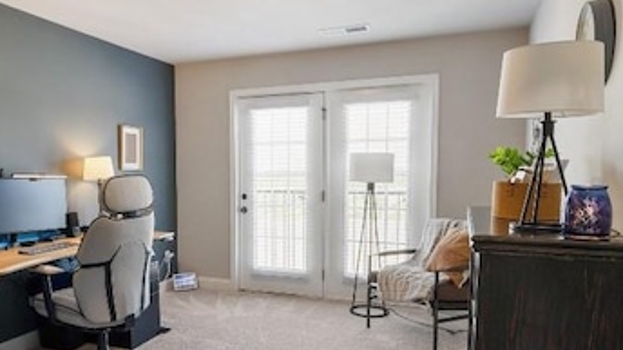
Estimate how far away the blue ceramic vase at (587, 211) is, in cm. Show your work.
Opposite edges: (587, 185), (587, 237)
True size ≈ 15.4 cm
Size in pixels = 237 - 185 = 52 px
Focal length ≈ 510 px
Depth = focal length · true size / size in pixels = 510 · 15.4 / 52 = 151.0 cm
